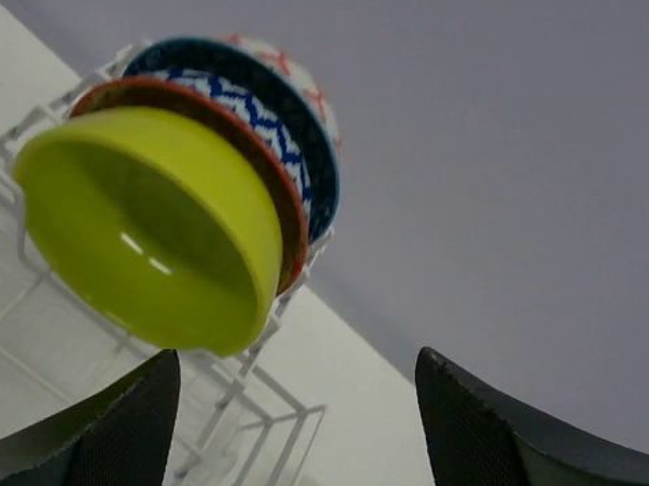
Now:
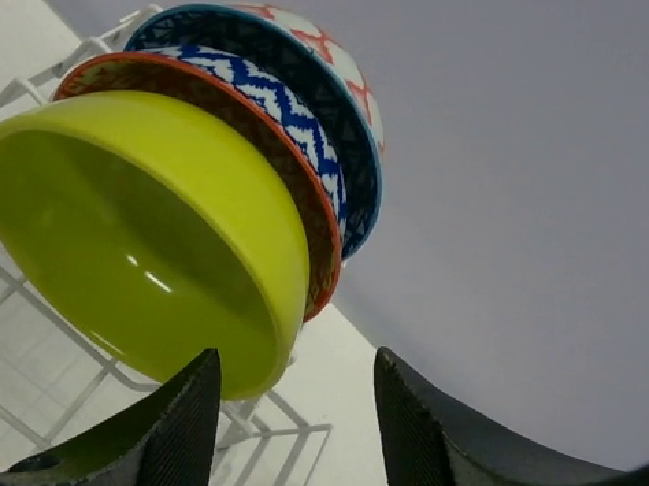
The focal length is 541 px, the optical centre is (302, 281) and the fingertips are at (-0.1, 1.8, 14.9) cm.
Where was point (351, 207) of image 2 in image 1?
[318, 195]
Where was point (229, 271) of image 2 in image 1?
[216, 250]
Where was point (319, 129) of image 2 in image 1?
[283, 129]
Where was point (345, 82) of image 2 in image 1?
[301, 91]
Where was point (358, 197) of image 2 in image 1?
[324, 188]
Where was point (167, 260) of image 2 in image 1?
[166, 247]
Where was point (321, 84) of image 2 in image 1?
[287, 97]
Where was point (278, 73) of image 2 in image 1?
[248, 86]
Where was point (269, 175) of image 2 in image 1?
[246, 168]
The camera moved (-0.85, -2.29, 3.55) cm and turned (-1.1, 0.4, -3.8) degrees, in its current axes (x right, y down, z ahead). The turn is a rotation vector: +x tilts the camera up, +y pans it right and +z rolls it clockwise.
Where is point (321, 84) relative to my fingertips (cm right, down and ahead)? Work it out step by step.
Match in image 1: (287, 97)
Lens distortion: small
Without the rotation = (287, 97) rotated by (1.1, -0.4, 3.8) degrees = (296, 85)
Shift in x = 296 - 321 = -25 px
Pixels from centre = 296 - 302 = -6 px
Depth = (focal length × move right - pixels from centre × move ahead) / shift = (541 × (-0.85) - (-6) × 3.55) / (-25) = (-459.85 - (-21.3)) / (-25) = -438.55 / (-25) = 17.5 cm
Right of the camera = (x - centre x) × depth / focal length = (321 - 302) × 17.5 / 541 = 0.6 cm
Down from the camera = (y - centre y) × depth / focal length = (84 - 281) × 17.5 / 541 = -6.4 cm
Offset = (right, down, depth) - fingertips = (0.6, -6.4, 17.5) - (-0.1, 1.8, 14.9) = (0.7, -8.2, 2.6) cm
Between the fingers? no
